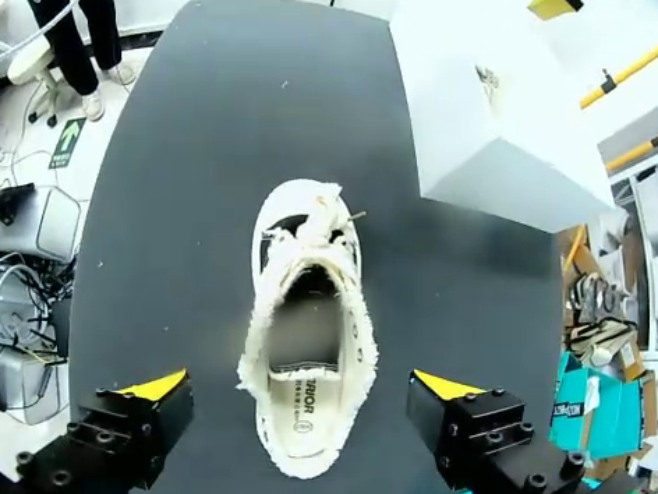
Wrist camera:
(1) Determine whether the pale insole at pixel (304, 410) is positioned farther from the camera than pixel (556, 249). True or false?
Solution: false
(2) pixel (283, 53) vs pixel (101, 350), which is further away
Solution: pixel (283, 53)
(3) What's the camera-distance offset of pixel (64, 278) beyond pixel (471, 105)? Roughly is fine.
Solution: about 455mm
(4) What distance separates pixel (423, 197) from the camera? Roughly is fine.
Solution: about 335mm
(5) If I drew a straight line from pixel (471, 105) to the pale insole at pixel (304, 410), how long would it be? Roughly is fine.
Solution: about 327mm
(6) How far off is pixel (556, 249) from pixel (101, 350)? Roughly is fine.
Solution: about 651mm
(7) What's the distance from my viewpoint to pixel (519, 222)? Roughly is fine.
Solution: about 376mm
